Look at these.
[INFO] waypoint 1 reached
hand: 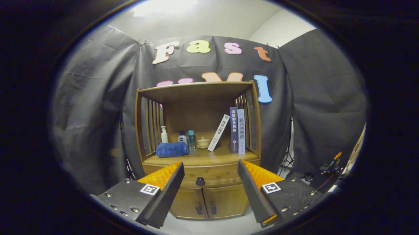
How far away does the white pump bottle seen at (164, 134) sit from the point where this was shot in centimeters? 64.6
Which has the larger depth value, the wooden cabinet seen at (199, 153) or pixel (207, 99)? pixel (207, 99)
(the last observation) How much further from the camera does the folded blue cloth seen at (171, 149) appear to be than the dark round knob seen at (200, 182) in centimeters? 15.0
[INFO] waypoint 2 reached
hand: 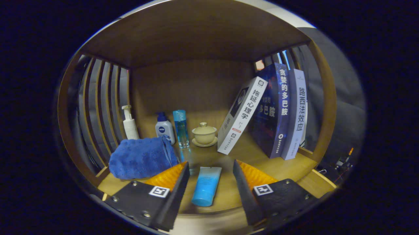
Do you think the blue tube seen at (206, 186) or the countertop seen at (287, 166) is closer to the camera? blue tube
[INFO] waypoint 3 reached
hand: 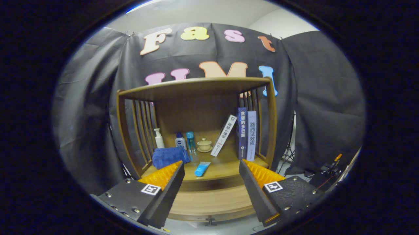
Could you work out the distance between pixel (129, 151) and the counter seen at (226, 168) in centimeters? 38.8
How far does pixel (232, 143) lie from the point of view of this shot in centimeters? 69.4
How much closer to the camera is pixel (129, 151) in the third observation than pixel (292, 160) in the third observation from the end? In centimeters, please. 73.6
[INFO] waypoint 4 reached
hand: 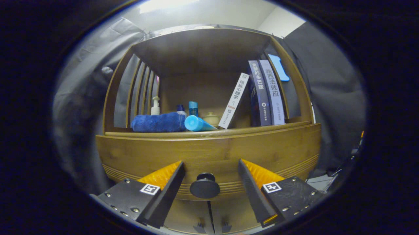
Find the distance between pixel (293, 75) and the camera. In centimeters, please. 21.0
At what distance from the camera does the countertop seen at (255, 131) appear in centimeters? 17.7
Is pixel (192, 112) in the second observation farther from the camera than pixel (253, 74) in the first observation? No.
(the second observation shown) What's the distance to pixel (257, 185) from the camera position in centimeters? 7.2
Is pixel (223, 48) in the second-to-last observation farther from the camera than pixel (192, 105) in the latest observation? Yes.
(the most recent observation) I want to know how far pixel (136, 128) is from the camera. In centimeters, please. 25.1
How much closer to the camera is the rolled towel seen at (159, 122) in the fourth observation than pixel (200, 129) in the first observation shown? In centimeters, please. 48.1
